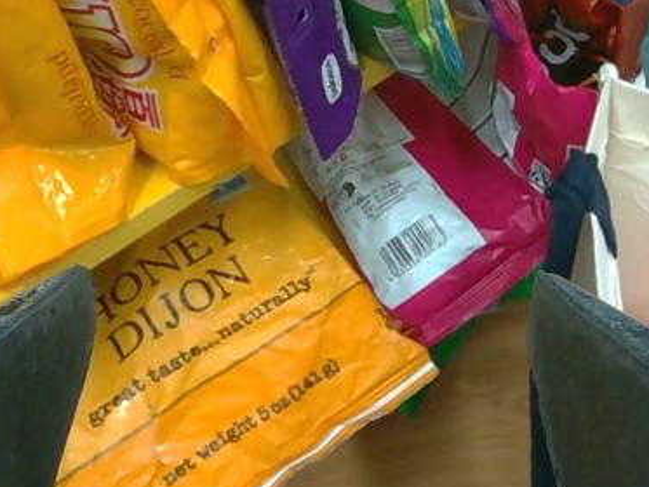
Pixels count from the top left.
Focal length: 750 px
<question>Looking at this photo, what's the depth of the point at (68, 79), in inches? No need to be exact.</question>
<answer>10 inches.</answer>
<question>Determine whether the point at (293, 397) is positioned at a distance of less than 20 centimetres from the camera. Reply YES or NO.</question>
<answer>NO.</answer>
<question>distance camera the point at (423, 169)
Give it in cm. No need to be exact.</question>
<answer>42 centimetres.</answer>
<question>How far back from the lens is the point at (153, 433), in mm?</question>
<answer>333 millimetres.</answer>
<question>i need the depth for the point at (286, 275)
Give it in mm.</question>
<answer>373 millimetres.</answer>
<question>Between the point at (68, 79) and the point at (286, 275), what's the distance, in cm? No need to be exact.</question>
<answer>16 centimetres.</answer>
